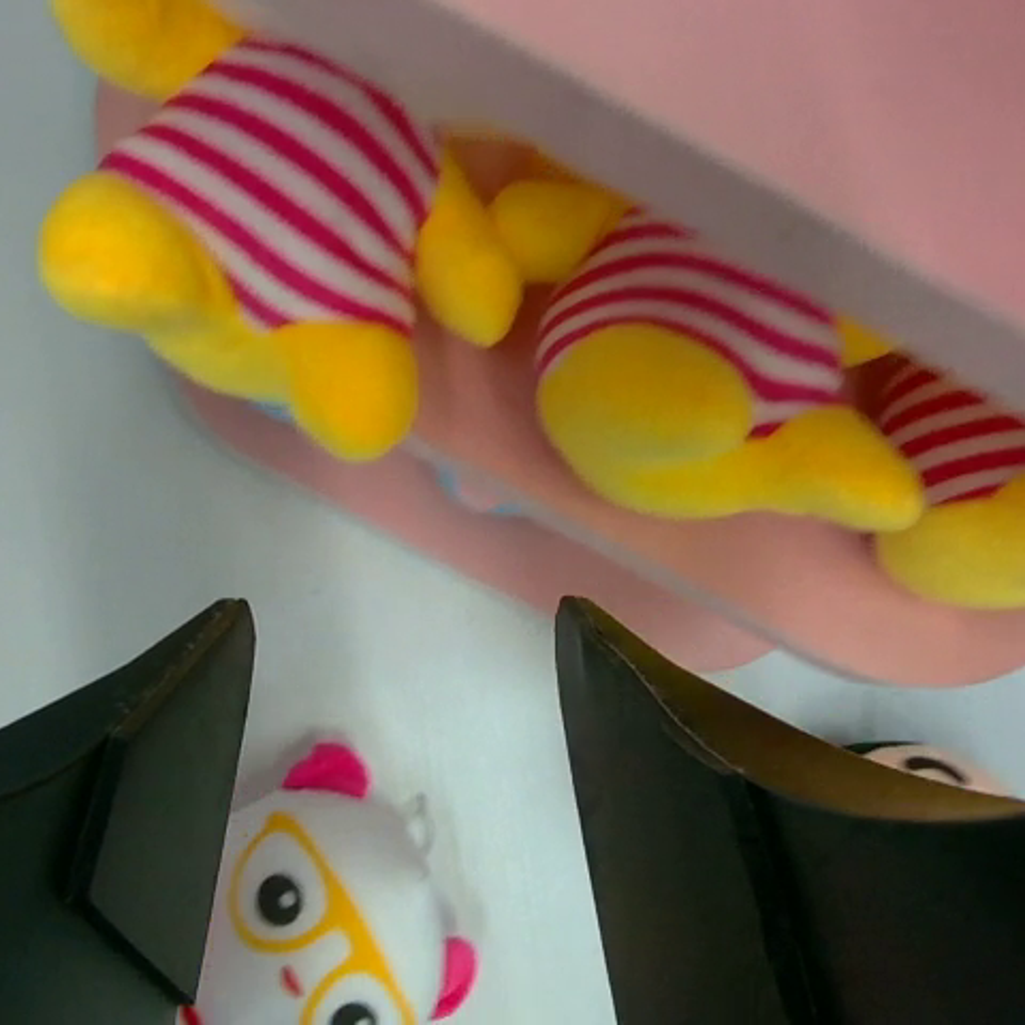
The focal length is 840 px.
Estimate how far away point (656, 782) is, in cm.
9.0
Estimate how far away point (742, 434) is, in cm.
21.4
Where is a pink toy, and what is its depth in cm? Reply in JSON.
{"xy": [329, 929], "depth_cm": 33.8}
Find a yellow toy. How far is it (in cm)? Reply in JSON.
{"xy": [690, 379], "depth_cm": 20.8}
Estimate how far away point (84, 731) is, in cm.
8.7
